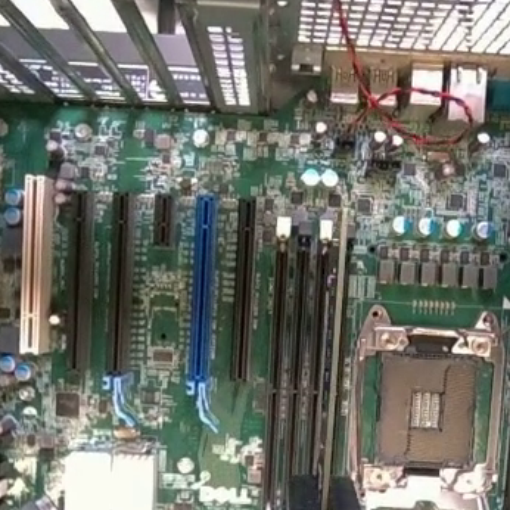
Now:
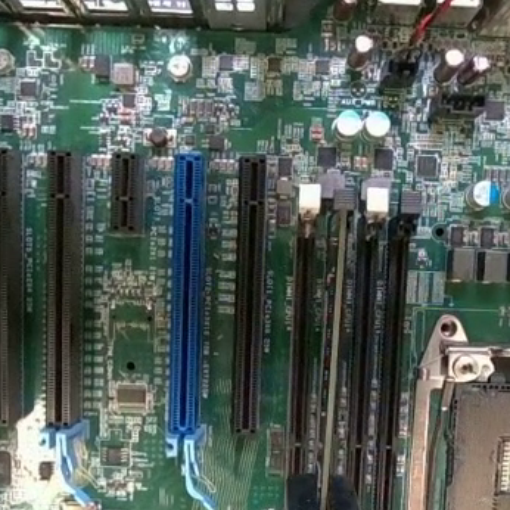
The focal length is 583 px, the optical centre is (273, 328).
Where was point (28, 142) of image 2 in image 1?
[98, 185]
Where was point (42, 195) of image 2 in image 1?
[107, 220]
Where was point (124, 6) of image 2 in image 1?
[164, 97]
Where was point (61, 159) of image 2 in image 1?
[122, 198]
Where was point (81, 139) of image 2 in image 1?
[134, 183]
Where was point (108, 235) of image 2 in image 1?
[150, 247]
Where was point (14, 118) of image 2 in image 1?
[89, 169]
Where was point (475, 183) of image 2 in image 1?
[395, 217]
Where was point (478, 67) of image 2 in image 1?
[395, 142]
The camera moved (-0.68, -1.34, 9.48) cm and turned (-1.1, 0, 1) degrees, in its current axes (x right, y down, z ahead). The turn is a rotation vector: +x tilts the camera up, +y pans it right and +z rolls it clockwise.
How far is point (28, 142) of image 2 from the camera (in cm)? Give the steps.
Match in image 1: (98, 185)
Lens distortion: small
Without the rotation = (98, 185) rotated by (1.1, 0, -1) degrees = (95, 176)
Shift in x = 95 − 28 = 67 px
Pixels from centre = 95 − 273 = -178 px
Depth = (focal length × move right − pixels from centre × move ahead) / shift = (583 × (-0.68) − (-178) × 9.48) / 67 = (-396.44 − (-1687.44)) / 67 = 1291 / 67 = 19.3 cm
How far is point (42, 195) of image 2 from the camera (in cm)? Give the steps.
Match in image 1: (107, 220)
Lens distortion: small
Without the rotation = (107, 220) rotated by (1.1, 0, -1) degrees = (104, 211)
Shift in x = 104 − 42 = 62 px
Pixels from centre = 104 − 273 = -169 px
Depth = (focal length × move right − pixels from centre × move ahead) / shift = (583 × (-0.68) − (-169) × 9.48) / 62 = (-396.44 − (-1602.12)) / 62 = 1205.68 / 62 = 19.4 cm
